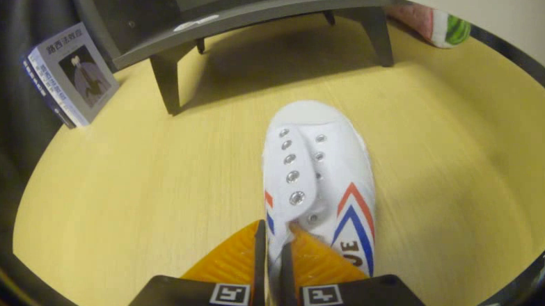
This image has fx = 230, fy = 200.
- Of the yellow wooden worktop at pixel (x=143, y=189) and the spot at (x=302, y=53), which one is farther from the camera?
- The spot at (x=302, y=53).
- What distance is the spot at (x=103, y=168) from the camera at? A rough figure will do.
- 29 cm.
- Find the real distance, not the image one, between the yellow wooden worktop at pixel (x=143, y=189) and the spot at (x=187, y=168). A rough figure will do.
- 7 cm.
